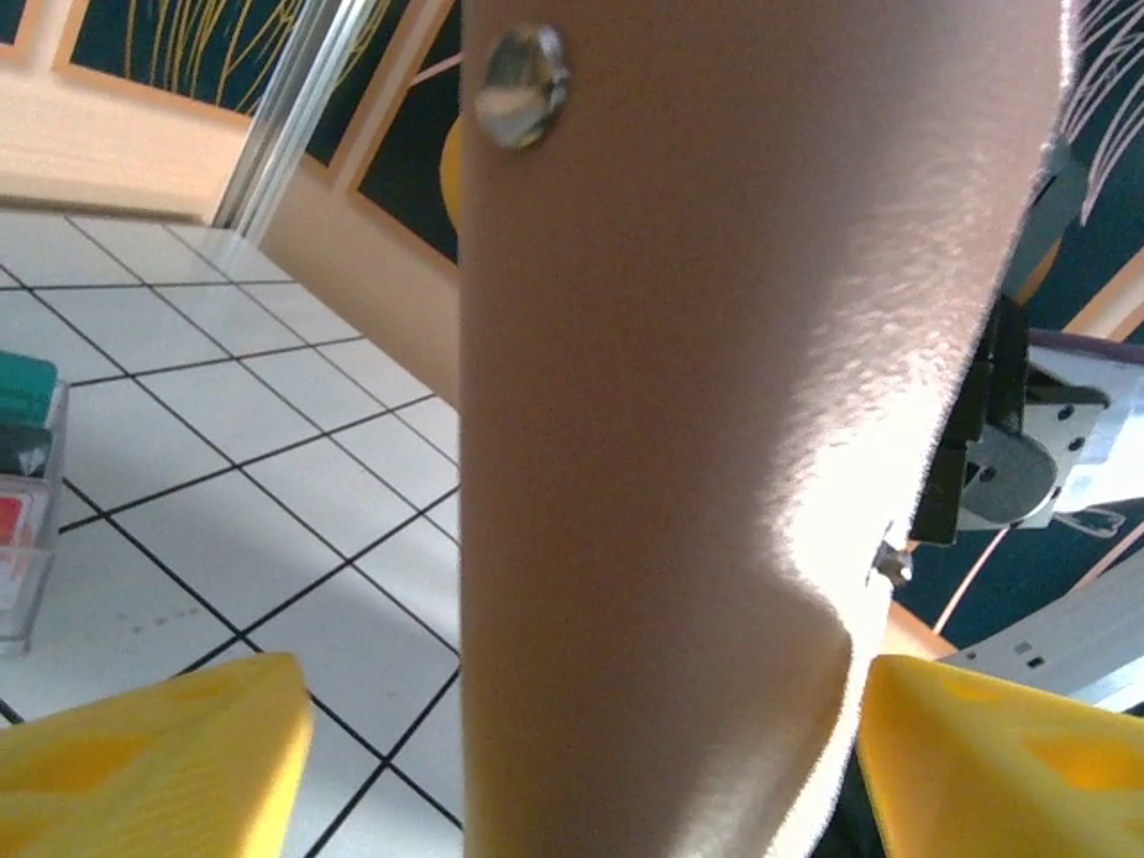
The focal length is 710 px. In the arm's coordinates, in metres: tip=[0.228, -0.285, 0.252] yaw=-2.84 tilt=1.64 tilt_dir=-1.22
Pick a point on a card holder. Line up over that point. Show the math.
Card holder: pixel (715, 358)
Going straight down, the gripper lands: below the image
Gap right in the image ≈ -0.017 m
Gap up in the image ≈ -0.014 m (measured parallel to the ground, though from here the point appears above the landing spot)
Image right, in the arm's axes = (cos(yaw), sin(yaw)) = (cos(-2.84), sin(-2.84)) = (-0.955, -0.297)
Image up, in the arm's axes = (-sin(yaw), cos(yaw)) = (0.297, -0.955)
Move = gap right * image right + gap up * image up = -0.017 * (-0.955, -0.297) + (-0.014) * (0.297, -0.955) = (0.012, 0.018) m
New position = tip + move = (0.228, -0.285) + (0.012, 0.018) = (0.240, -0.267) m
Length of the move = sqrt(0.012^2 + 0.018^2) = 0.022 m
Lined up before the move (within 0.02 m)? 0.022 >= 0.02, so no
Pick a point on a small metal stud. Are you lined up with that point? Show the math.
Small metal stud: pixel (519, 83)
Going straight down, the gripper lands: below the image
Gap right in the image ≈ -0.044 m
Gap up in the image ≈ -0.009 m (measured parallel to the ground, though from here the point appears above the landing spot)
Image right, in the arm's axes = (cos(yaw), sin(yaw)) = (cos(-2.84), sin(-2.84)) = (-0.955, -0.297)
Image up, in the arm's axes = (-sin(yaw), cos(yaw)) = (0.297, -0.955)
Move = gap right * image right + gap up * image up = -0.044 * (-0.955, -0.297) + (-0.009) * (0.297, -0.955) = (0.039, 0.022) m
New position = tip + move = (0.228, -0.285) + (0.039, 0.022) = (0.267, -0.263) m
Length of the move = sqrt(0.039^2 + 0.022^2) = 0.045 m
Lined up (within 0.02 m)? 0.045 >= 0.02, so no
